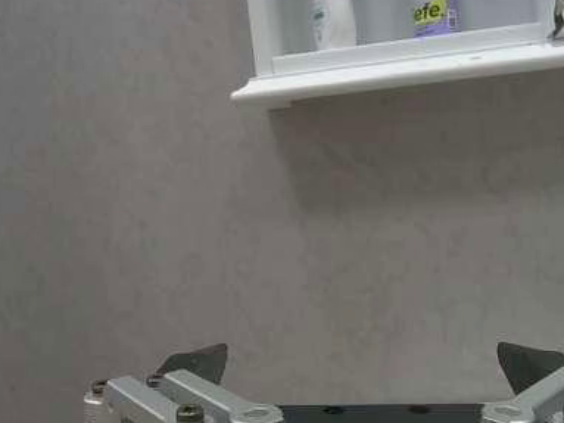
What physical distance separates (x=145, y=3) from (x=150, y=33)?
3.4cm

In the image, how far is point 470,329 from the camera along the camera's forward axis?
2.129 feet

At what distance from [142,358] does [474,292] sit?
0.422m

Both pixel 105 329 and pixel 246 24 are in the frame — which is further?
pixel 105 329

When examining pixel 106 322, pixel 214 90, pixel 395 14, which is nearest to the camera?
pixel 395 14

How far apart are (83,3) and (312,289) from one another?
43.4cm

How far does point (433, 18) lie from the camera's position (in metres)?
0.549

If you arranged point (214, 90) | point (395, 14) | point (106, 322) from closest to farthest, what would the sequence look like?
1. point (395, 14)
2. point (214, 90)
3. point (106, 322)

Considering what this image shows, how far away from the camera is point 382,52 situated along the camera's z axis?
0.532m

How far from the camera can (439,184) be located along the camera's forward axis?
2.085 feet

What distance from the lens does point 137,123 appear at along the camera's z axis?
0.712 metres

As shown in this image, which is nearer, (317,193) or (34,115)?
(317,193)

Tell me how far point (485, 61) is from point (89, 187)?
19.34 inches

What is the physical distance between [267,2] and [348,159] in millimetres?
192

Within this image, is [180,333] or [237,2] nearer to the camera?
[237,2]

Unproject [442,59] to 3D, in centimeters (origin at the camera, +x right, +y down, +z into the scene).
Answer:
(14.4, -13.6, 51.0)

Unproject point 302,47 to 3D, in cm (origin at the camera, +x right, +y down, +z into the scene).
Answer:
(2.4, -18.1, 64.6)

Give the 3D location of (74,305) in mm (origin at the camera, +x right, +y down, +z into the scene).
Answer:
(-264, 121, 764)

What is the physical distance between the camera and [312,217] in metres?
0.675

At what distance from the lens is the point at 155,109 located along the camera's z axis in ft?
2.311

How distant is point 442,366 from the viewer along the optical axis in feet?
2.172

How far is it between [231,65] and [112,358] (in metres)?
0.401

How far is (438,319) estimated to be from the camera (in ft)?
2.152
